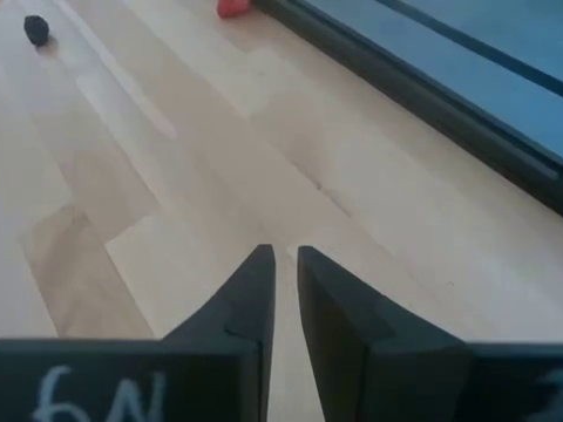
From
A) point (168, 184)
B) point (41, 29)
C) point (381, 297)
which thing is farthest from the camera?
point (41, 29)

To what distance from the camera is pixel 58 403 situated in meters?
0.034

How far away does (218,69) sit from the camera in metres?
0.340

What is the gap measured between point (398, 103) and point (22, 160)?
0.302m

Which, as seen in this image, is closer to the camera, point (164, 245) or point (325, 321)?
point (325, 321)

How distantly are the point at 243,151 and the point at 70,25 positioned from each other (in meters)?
0.270

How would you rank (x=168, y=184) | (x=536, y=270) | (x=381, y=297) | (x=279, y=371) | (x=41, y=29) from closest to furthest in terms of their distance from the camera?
(x=381, y=297)
(x=279, y=371)
(x=536, y=270)
(x=168, y=184)
(x=41, y=29)

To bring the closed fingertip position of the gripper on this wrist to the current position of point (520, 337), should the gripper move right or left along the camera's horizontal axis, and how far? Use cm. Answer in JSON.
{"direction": "right", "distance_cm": 12.3}

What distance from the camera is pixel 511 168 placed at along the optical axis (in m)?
0.263

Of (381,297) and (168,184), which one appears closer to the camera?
(381,297)

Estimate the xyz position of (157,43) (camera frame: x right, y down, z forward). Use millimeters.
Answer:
(-121, -164, 364)

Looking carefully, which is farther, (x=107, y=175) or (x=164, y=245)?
(x=107, y=175)

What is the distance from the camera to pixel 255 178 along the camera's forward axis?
10.72 inches

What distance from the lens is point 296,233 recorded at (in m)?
0.246

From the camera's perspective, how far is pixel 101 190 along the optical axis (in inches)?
10.61

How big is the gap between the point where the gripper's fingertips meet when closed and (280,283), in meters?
0.121

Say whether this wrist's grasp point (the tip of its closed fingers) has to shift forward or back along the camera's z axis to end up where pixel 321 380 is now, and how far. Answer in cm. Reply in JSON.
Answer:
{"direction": "back", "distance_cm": 2.3}

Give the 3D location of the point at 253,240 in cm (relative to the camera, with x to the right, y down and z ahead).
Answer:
(-1.8, 1.9, 24.4)

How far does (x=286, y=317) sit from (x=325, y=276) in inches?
5.39

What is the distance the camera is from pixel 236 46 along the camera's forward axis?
0.358m

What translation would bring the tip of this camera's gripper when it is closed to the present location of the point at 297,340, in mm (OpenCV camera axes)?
(8, 52, 100)

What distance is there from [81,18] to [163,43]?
0.382 ft

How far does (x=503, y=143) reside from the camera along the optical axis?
0.872ft

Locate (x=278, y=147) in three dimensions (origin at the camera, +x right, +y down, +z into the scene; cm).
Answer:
(-0.3, -4.8, 28.8)

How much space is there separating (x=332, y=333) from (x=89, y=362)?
56mm

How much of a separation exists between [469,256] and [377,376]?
0.650ft

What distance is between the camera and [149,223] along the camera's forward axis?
0.253m
